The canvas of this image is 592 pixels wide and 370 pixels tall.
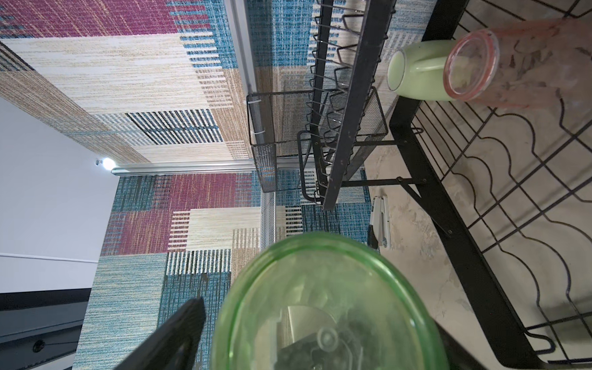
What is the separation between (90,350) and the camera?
0.676m

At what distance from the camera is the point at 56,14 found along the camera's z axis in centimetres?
37.4

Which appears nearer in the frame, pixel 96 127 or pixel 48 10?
pixel 48 10

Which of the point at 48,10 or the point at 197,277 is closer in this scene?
the point at 48,10

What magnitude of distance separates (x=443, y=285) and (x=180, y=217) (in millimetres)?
811

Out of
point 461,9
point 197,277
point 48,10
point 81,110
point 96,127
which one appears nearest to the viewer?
point 461,9

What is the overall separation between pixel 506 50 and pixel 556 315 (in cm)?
28.5

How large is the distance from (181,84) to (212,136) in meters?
0.211

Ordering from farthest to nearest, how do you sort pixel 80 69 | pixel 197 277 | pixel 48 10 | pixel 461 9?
pixel 197 277 → pixel 80 69 → pixel 48 10 → pixel 461 9

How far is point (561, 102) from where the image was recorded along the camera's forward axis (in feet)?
0.792

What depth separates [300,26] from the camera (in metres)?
0.438

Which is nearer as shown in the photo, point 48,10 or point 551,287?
point 551,287

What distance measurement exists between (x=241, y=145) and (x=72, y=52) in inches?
17.47

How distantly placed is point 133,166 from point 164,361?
0.966 meters

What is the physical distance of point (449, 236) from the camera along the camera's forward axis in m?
0.344

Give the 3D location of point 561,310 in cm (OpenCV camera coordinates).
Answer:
(30.4, 13.4, 25.5)

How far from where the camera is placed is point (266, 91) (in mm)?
566

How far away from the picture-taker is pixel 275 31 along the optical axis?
44.3 centimetres

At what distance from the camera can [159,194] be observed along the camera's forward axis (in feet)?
2.781

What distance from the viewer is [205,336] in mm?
705

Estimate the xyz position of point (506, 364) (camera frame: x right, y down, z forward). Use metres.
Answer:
(0.249, 0.197, 0.264)

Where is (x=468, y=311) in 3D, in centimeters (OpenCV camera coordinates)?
(30.3, 20.7, 39.4)

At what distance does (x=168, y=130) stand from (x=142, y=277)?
0.458 metres
